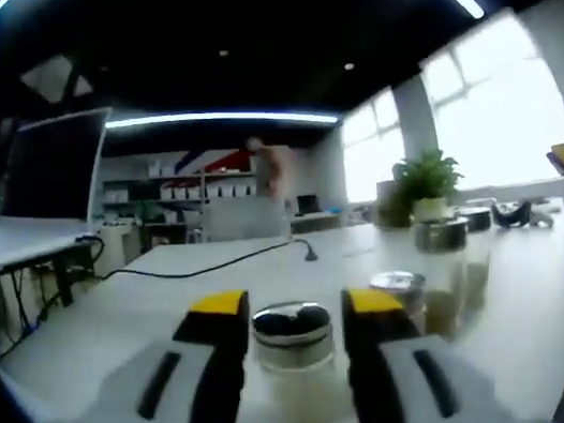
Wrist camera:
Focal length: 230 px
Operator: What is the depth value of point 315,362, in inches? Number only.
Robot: 3.8
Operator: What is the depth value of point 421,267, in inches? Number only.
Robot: 15.5
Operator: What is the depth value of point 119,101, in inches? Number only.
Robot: 114.9
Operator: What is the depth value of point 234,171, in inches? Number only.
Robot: 215.9
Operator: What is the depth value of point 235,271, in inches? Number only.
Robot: 21.4
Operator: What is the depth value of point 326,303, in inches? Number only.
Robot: 12.4
